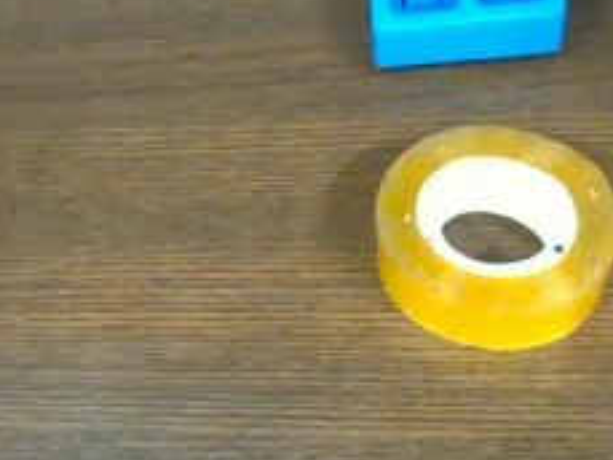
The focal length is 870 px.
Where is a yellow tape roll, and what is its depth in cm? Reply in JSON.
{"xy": [504, 172], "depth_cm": 21.1}
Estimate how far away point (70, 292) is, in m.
0.228
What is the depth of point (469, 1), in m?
0.238
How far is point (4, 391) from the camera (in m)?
0.216
